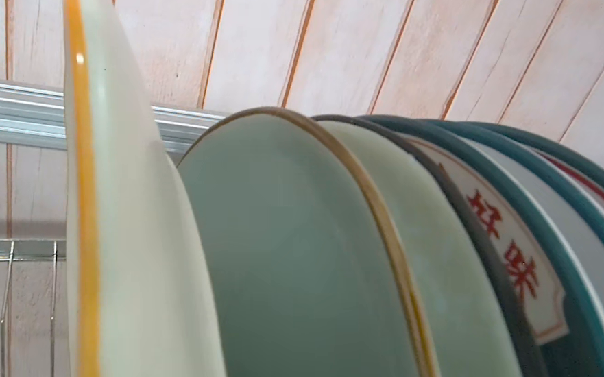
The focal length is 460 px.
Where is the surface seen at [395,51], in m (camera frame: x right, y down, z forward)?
(0.068, -0.101, 0.389)

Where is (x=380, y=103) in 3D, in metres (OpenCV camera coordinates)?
(0.059, -0.066, 0.407)

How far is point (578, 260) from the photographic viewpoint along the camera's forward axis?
4.99 inches

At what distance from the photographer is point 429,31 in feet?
1.28

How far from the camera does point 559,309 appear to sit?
117mm

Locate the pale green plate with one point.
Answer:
(317,323)

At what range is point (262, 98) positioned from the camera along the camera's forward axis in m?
0.37

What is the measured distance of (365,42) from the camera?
1.234 feet

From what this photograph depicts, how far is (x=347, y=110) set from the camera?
15.73 inches

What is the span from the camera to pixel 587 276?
12.3 centimetres

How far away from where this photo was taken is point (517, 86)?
44.0 cm

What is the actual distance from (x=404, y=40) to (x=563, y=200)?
265mm
